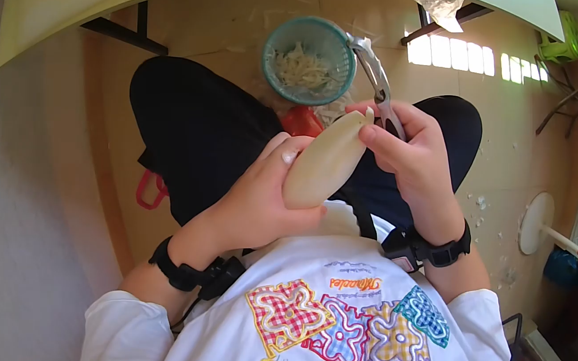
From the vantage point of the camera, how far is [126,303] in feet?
0.757

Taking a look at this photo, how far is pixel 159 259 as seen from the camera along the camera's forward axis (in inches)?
10.46

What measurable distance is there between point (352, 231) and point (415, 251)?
89 millimetres

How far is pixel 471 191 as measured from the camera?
1.113 meters

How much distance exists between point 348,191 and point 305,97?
1.324ft

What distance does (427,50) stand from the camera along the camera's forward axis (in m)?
0.927

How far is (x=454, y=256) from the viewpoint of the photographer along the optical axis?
26.1 cm

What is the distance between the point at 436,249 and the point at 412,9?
1110 millimetres

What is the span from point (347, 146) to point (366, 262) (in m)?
0.142

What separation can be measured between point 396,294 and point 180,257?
0.225 m

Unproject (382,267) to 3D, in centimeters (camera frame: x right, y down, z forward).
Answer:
(10.5, 9.5, 27.7)

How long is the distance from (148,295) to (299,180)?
214 mm

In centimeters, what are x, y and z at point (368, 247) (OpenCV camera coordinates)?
(9.8, 8.1, 31.4)

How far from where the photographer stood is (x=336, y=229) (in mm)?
345

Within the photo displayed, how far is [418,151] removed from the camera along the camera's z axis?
21.0 cm

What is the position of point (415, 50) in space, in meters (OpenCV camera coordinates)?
(0.525, -0.526, 0.928)

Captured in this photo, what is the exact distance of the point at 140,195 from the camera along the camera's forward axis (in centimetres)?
102.4

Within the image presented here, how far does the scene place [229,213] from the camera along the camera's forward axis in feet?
0.822
